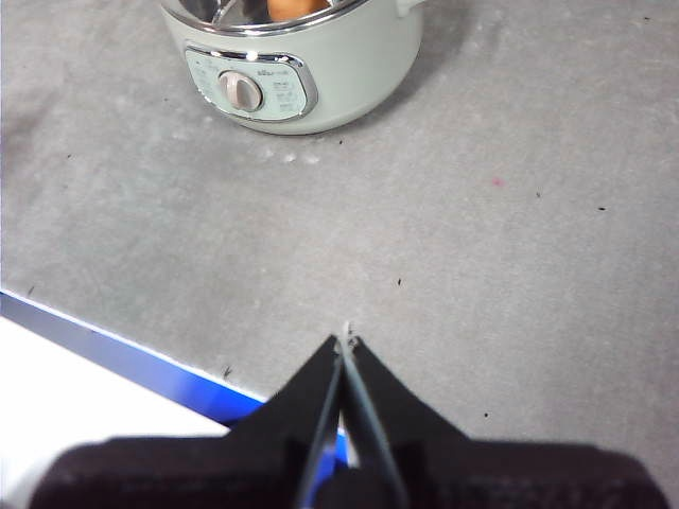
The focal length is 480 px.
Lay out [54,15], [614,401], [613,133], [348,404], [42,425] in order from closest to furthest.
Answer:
1. [348,404]
2. [614,401]
3. [42,425]
4. [613,133]
5. [54,15]

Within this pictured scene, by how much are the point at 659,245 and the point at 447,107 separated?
22.9 centimetres

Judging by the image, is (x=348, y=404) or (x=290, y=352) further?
(x=290, y=352)

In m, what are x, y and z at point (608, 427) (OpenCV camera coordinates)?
(0.184, 0.124, 0.339)

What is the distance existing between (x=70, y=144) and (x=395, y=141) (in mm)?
356

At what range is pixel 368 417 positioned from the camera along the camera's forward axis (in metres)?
0.090

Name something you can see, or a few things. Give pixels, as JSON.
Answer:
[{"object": "oval orange-brown potato", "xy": [297, 7]}]

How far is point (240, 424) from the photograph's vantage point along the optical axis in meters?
0.084

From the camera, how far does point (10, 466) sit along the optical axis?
385mm

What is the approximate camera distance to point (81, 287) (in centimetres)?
44.6

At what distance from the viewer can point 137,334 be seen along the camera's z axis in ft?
1.374

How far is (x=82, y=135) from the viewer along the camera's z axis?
53.3 centimetres

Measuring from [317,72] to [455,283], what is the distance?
0.695 feet

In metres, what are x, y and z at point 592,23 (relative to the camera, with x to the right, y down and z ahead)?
(0.259, -0.244, 0.509)

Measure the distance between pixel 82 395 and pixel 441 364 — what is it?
0.300 m

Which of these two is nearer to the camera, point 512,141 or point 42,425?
point 42,425

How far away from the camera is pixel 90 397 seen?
402 millimetres

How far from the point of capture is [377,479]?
8.0 centimetres
